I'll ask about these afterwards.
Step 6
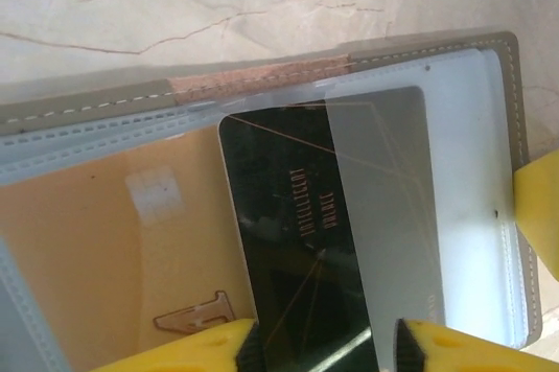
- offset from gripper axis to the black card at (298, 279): left 1 cm; up 1 cm
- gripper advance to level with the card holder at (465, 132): 4 cm
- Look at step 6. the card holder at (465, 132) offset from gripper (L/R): right 4 cm
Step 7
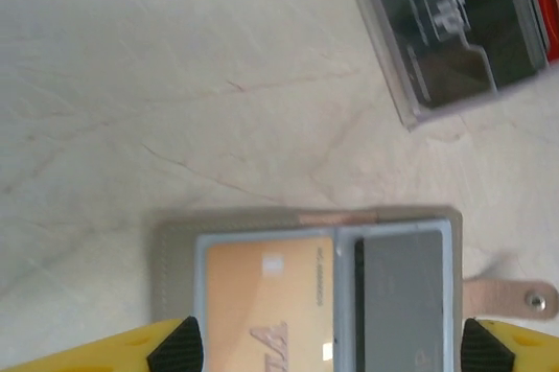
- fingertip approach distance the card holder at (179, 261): 6 cm
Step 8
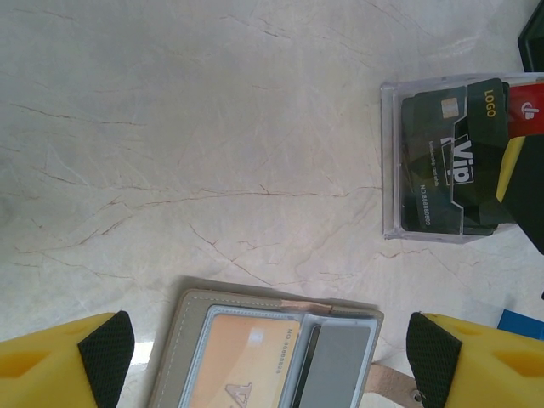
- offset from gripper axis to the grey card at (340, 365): right 5 cm; down 11 cm
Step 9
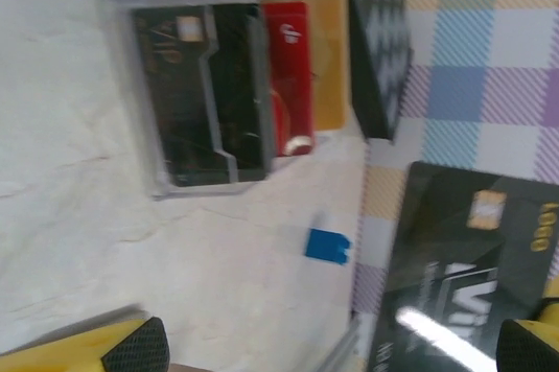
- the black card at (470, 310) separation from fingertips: 5 cm
